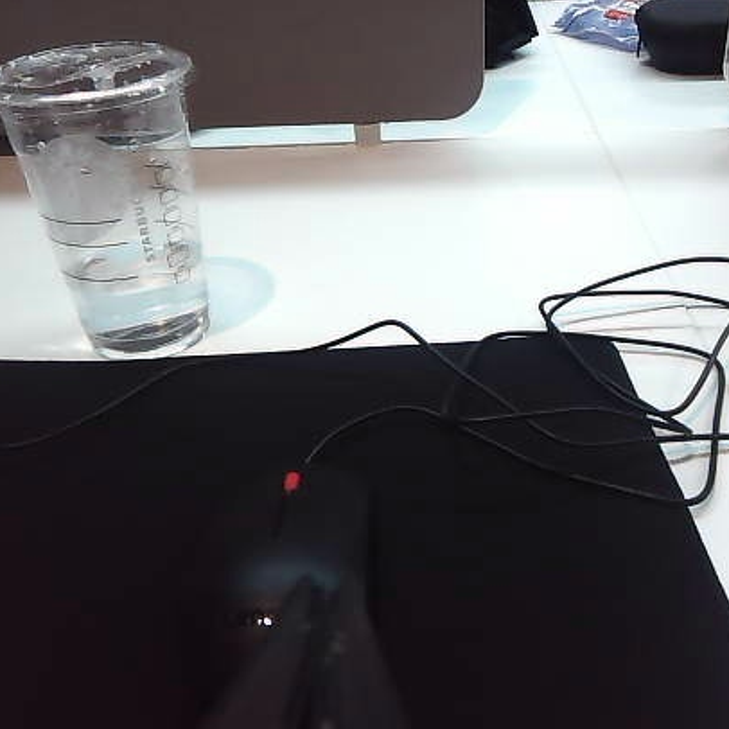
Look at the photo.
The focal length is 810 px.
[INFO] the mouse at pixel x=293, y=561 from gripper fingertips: 170 mm
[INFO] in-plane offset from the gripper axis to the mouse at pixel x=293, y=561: 29 mm left; 124 mm down
